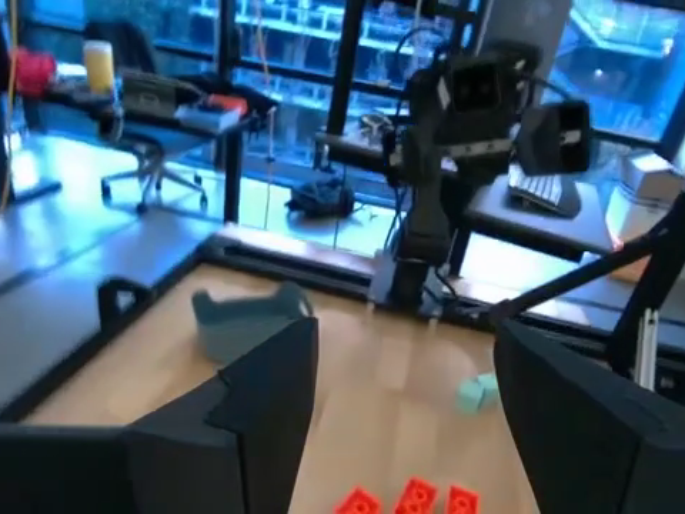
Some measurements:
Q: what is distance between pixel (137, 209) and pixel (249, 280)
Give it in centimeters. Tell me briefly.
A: It's about 247.5 centimeters.
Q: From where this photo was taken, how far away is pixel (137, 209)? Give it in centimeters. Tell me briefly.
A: I'd estimate 297.0 centimeters.
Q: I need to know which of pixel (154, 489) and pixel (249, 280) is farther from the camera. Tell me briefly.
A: Pixel (249, 280) is farther.
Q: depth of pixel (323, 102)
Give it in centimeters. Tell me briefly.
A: The depth is 339.9 centimeters.
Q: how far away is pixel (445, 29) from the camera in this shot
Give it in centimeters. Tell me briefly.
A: Looks like 116.8 centimeters.
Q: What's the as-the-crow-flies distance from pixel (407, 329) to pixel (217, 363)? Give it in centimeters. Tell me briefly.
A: Around 29.9 centimeters.
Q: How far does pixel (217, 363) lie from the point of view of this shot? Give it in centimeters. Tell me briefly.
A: Around 60.7 centimeters.
